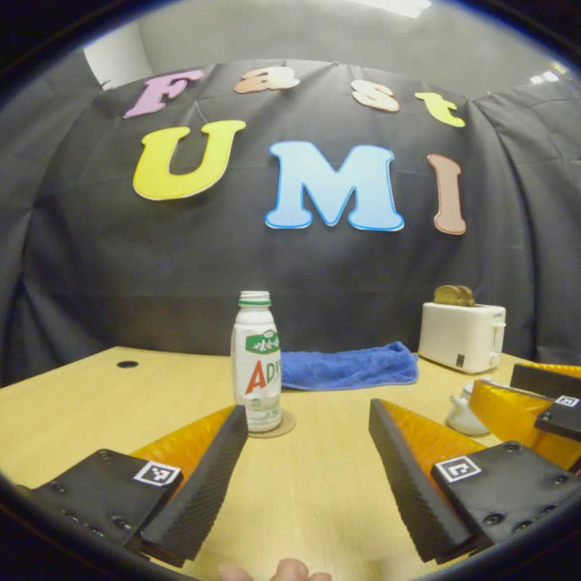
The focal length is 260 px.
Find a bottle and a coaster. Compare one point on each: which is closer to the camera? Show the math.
Bottle: pixel (255, 352), depth ≈ 27.6 cm
Coaster: pixel (287, 424), depth ≈ 30.8 cm
Compare the depths: 27.6 < 30.8
Closer to the camera: bottle
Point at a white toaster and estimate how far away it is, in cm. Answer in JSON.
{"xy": [463, 329], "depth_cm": 45.2}
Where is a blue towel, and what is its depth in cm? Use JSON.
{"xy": [381, 365], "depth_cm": 47.7}
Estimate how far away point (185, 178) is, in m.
0.59
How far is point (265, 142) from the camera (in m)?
0.59
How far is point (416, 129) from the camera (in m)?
0.60
